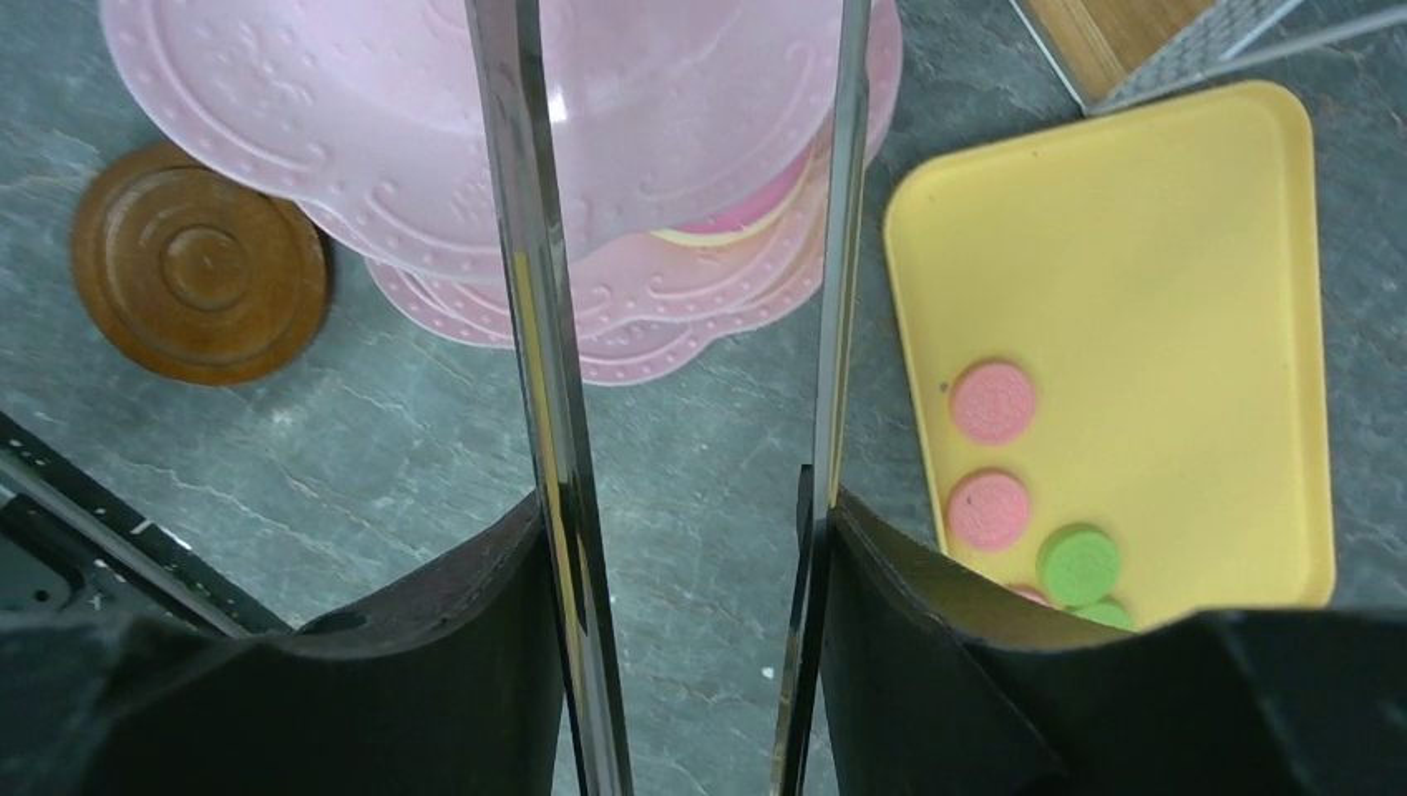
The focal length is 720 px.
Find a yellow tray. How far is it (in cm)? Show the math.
Position in the image: (1100, 247)
Endpoints: (911, 392), (1319, 339)
Size in the image = √((1319 − 911)² + (392 − 339)²) = 411 px
Physical size ≈ 22.1 cm
Depth = focal length × physical size / size in the image = 720 × 22.1 / 411 = 38.7 cm
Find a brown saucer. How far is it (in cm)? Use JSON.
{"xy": [198, 252], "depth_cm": 32.3}
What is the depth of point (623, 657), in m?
0.390
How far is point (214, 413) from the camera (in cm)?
34.5
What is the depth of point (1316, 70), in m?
0.360
